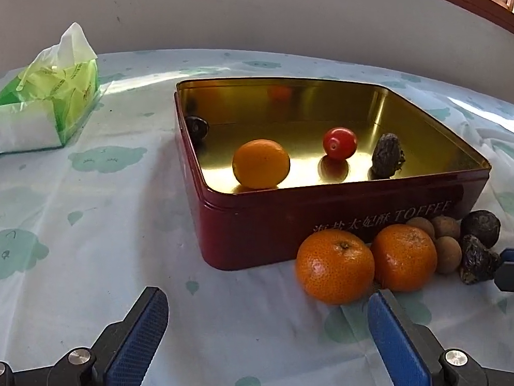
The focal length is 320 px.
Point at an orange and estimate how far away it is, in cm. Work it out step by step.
Pixel: (261, 162)
Endpoints: (232, 164), (290, 164)
Span in the image = 290 − 232 = 58 px
Actual span ≈ 4.1 cm
Distance from the camera = focal length × actual span / span in the image = 320 × 4.1 / 58 = 22.6 cm
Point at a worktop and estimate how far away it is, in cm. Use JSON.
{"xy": [7, 322], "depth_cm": 12.0}
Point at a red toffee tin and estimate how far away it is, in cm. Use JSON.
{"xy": [291, 229], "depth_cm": 16.8}
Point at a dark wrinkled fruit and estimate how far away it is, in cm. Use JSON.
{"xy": [388, 155], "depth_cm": 24.9}
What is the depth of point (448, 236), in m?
0.19
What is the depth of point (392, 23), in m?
0.66
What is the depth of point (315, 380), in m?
0.13
